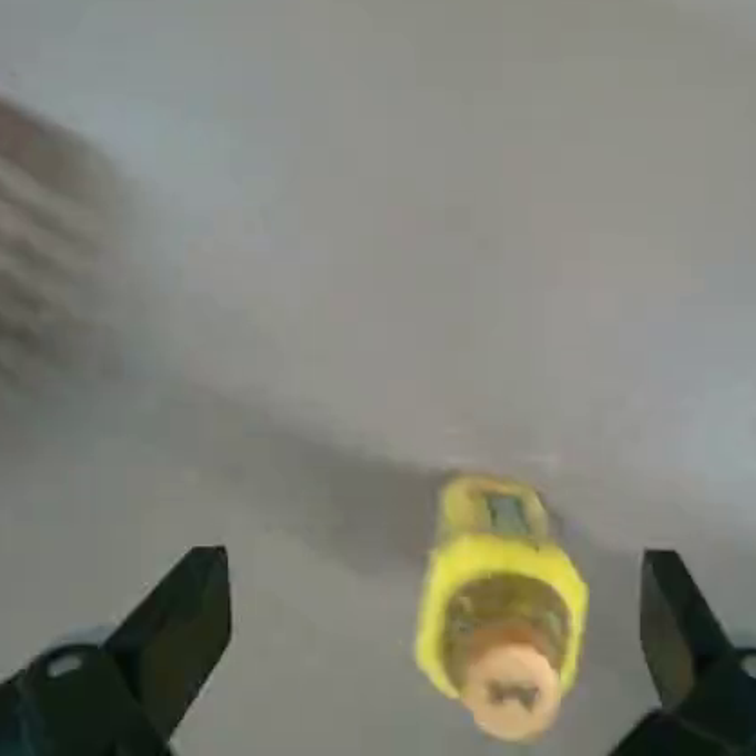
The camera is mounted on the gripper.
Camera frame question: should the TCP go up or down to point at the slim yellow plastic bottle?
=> down
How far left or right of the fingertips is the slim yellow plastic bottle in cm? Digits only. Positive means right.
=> 1.7
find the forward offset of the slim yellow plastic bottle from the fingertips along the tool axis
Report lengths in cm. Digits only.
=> 13.4
